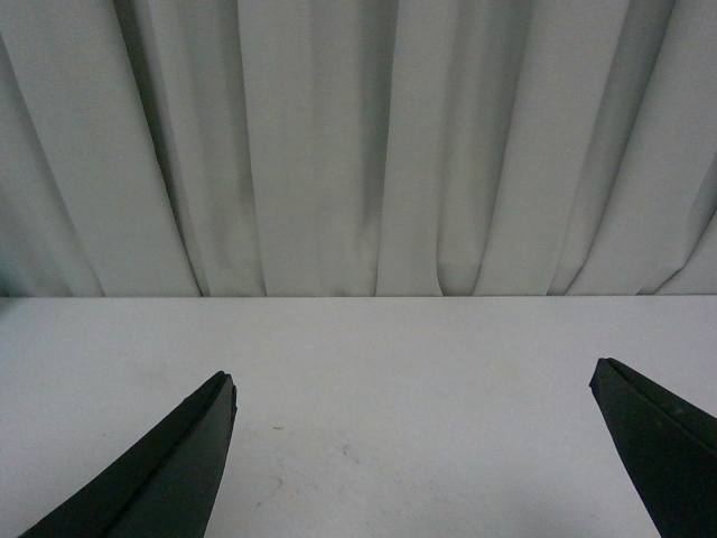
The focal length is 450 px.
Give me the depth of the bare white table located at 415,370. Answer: 18.8 inches
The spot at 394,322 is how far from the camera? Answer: 21.6 inches
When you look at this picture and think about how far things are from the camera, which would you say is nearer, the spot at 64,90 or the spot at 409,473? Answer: The spot at 409,473
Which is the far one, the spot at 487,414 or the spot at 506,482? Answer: The spot at 487,414
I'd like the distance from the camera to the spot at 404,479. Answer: 14.4 inches
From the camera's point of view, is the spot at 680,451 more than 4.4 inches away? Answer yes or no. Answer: No
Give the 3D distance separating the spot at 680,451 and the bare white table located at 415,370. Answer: 16.0 inches
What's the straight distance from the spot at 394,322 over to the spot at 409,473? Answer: 8.2 inches
